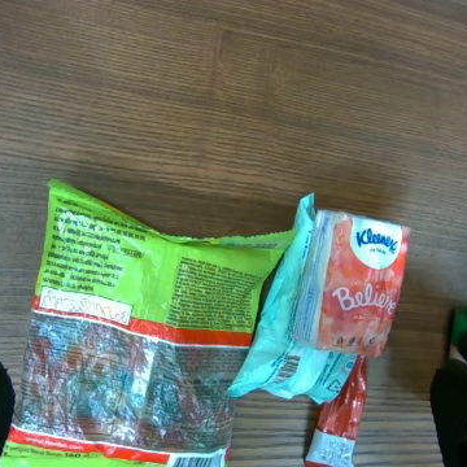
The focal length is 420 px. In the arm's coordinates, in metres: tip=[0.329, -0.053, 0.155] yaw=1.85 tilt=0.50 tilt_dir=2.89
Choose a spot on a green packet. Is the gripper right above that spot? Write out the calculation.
Green packet: pixel (147, 297)
Spot straight below the gripper: (154, 287)
Offset right in the image ≈ -0.004 m
Offset up in the image ≈ -0.006 m
Image right, in the arm's axes = (cos(yaw), sin(yaw)) = (cos(1.85), sin(1.85)) = (-0.276, 0.961)
Image up, in the arm's axes = (-sin(yaw), cos(yaw)) = (-0.961, -0.276)
Move = offset right × image right + offset up × image up = -0.004 × (-0.276, 0.961) + (-0.006) × (-0.961, -0.276) = (0.007, -0.002) m
Goal = tip + move = (0.329, -0.053) + (0.007, -0.002) = (0.336, -0.055) m
Distance to move = √(0.007² + (-0.002)²) = 0.007 m
Lined up (within 0.02 m)? 0.007 < 0.02, so yes
